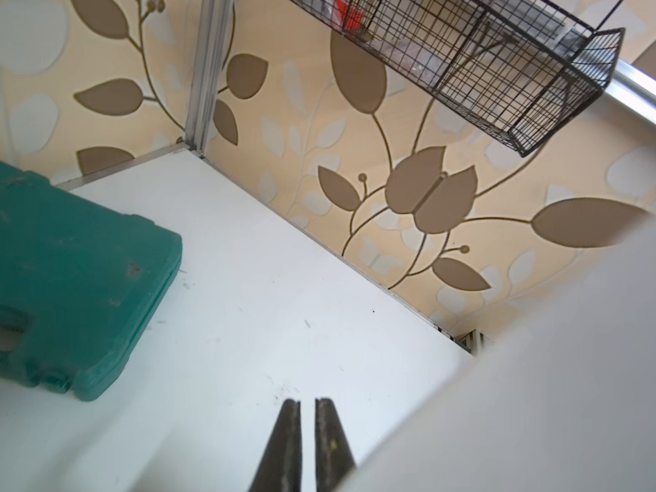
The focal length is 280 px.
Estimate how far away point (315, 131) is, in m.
0.542
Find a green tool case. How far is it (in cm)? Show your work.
Pixel: (21, 257)
Edge pixels: (0, 376), (53, 186)
Size in pixels = sqrt((53 - 0)^2 + (376 - 186)^2) = 197 px
Real size ≈ 19.6 cm
Depth = focal length * real size / size in pixels = 280 * 19.6 / 197 = 27.9 cm
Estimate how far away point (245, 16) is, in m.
0.492
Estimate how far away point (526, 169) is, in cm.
44.1
